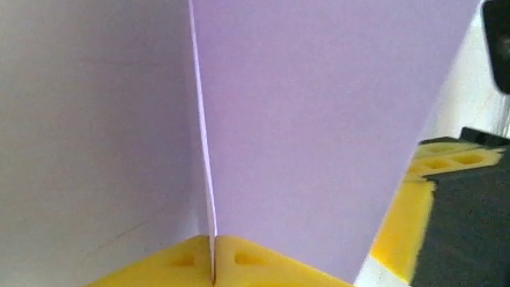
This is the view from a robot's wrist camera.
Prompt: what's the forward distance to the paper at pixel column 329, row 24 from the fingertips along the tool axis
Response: about 4.4 cm

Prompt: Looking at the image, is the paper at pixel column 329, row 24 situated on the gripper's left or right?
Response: right

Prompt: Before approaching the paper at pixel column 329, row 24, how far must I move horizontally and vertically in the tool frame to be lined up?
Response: 2.9 cm to the right, 3.7 cm up

